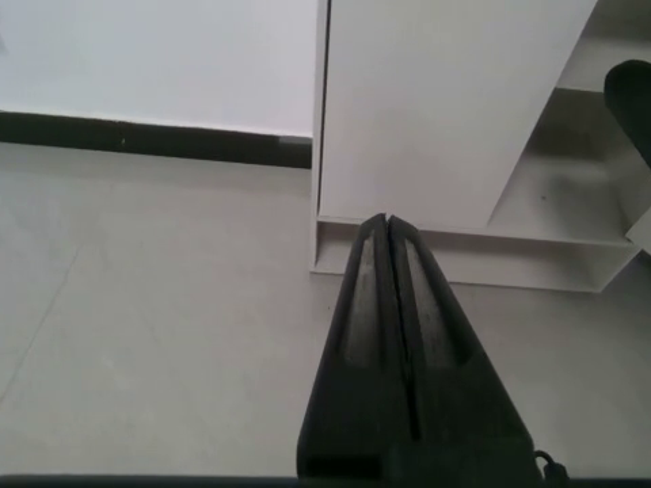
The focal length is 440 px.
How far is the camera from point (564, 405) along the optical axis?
0.538 meters

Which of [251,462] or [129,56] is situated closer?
[251,462]

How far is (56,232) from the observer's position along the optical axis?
63.8 cm

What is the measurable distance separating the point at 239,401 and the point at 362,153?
12.32 inches

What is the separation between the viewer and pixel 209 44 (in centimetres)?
60.4

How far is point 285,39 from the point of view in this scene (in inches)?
23.39

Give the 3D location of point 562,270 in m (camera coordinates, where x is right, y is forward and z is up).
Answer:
(0.360, 0.649, -0.040)

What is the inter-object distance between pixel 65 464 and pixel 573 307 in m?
0.669

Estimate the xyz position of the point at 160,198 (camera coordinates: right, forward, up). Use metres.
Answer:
(-0.251, 0.686, 0.069)

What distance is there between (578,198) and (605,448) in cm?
31.7

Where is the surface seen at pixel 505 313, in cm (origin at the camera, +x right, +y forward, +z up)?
(25.5, 61.2, -9.9)

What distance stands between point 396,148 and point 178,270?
348 millimetres

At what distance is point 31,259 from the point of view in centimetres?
61.0

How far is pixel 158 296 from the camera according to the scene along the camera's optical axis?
587 millimetres

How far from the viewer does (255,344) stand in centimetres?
55.5

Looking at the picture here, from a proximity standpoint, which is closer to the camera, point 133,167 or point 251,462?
point 251,462

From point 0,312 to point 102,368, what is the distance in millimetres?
156

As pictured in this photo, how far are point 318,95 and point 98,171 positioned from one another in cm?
46.7

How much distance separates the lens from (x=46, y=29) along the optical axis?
0.603 m

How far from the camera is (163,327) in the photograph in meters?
0.561

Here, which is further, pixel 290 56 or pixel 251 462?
pixel 290 56
